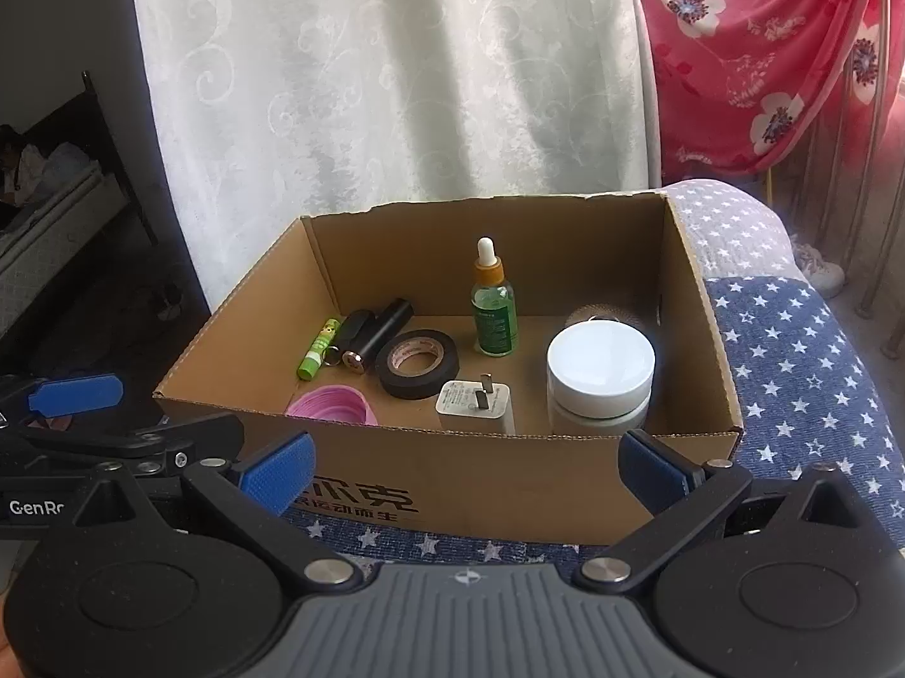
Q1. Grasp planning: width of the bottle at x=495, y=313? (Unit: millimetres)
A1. 31 millimetres

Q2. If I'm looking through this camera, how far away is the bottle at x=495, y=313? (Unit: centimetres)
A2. 34.7 centimetres

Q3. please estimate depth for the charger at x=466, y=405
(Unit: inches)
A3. 10.9 inches

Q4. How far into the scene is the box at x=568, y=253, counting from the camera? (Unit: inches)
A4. 14.3 inches

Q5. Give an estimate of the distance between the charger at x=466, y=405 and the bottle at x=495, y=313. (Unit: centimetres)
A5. 9.1 centimetres

